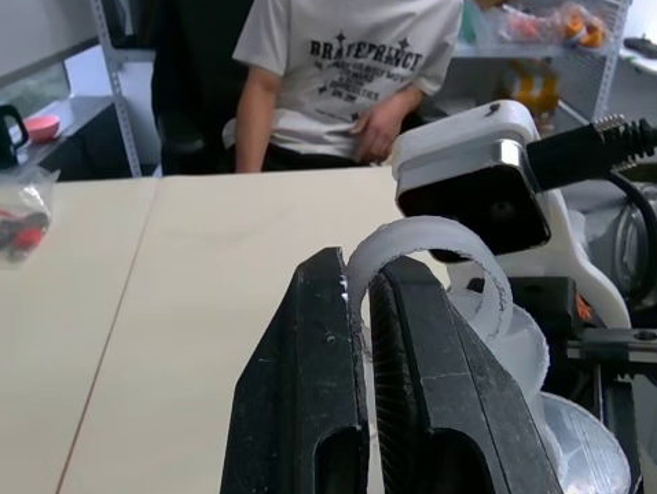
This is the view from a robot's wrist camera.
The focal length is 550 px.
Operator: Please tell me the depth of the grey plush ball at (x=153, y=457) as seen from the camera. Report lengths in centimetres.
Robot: This photo doesn't show any grey plush ball.
